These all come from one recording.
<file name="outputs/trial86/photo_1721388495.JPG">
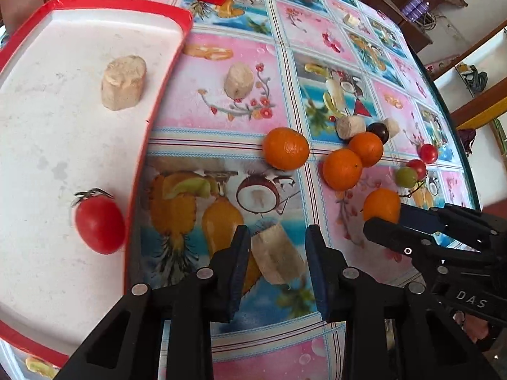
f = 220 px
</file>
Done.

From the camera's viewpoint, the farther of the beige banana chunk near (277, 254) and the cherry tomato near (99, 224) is the beige banana chunk.
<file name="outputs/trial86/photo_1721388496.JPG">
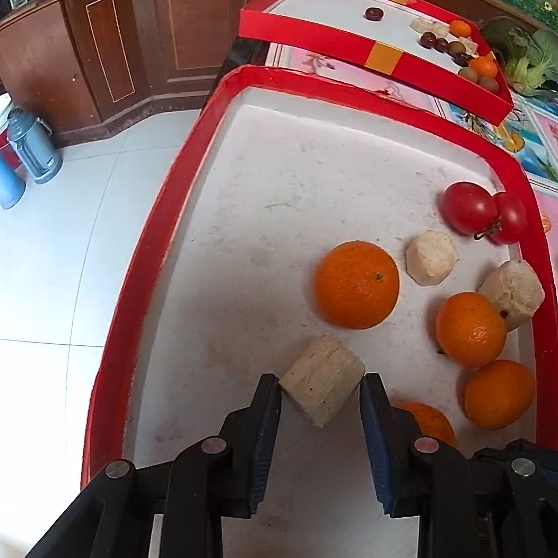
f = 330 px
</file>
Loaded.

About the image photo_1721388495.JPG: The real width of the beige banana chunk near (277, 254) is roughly 3.0 centimetres.
